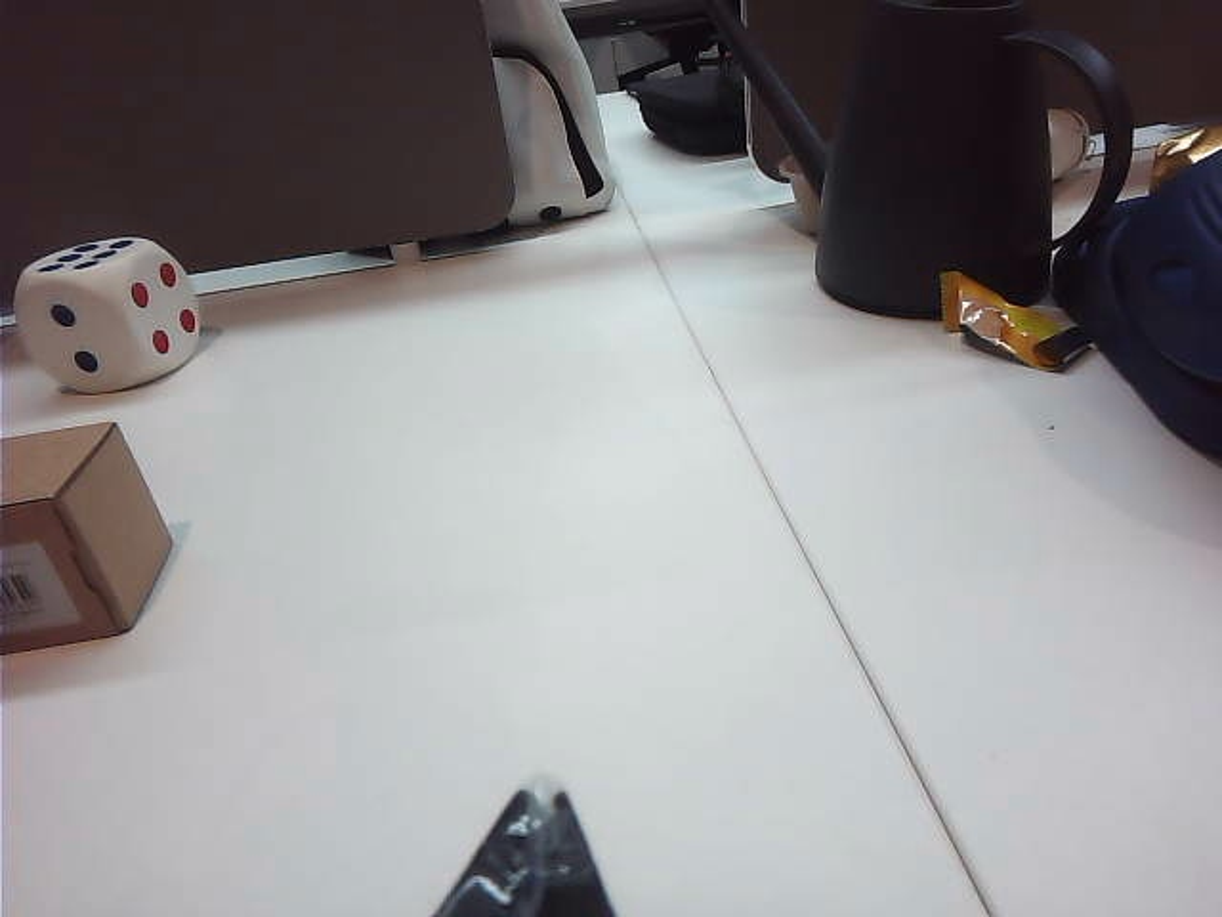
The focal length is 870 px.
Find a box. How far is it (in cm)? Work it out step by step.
Position in the image: (83, 530)
Endpoints: (85, 426), (85, 639)
Apparent size = 639 - 426 = 213 px
Physical size: about 8.9 cm
Depth = focal length * physical size / apparent size = 870 * 8.9 / 213 = 36.4 cm
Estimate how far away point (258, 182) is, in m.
0.70
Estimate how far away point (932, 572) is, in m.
0.33
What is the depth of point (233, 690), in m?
0.32
